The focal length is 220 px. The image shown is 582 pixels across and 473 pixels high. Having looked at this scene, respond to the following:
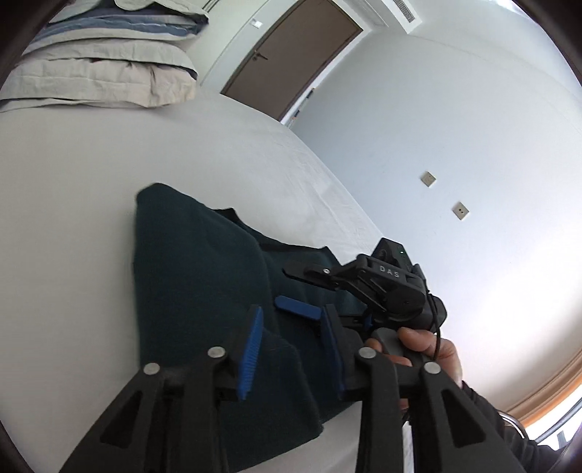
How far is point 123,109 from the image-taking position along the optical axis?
0.35 m

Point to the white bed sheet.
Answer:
(73, 182)

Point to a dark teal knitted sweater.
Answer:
(196, 277)

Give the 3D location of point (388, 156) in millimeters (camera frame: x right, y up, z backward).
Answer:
(791, 769, -1585)

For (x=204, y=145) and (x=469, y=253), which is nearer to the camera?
(x=204, y=145)

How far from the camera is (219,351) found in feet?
0.26

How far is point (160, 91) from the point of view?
1.237 feet

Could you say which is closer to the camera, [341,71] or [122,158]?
[122,158]

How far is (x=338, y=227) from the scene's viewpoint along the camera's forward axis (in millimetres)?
595

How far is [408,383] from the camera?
60 millimetres

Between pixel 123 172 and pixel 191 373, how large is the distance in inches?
12.84

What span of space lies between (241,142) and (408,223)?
130.2 centimetres

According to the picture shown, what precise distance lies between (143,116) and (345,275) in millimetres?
562

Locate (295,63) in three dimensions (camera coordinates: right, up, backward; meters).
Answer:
(0.048, 2.319, -2.043)

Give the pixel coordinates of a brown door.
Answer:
(291,55)

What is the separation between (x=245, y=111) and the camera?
1.01 metres

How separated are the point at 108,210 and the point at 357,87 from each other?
2.54 meters

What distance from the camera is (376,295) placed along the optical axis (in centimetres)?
21.6

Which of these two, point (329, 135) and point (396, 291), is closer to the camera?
point (396, 291)

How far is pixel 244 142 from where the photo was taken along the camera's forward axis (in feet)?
2.05
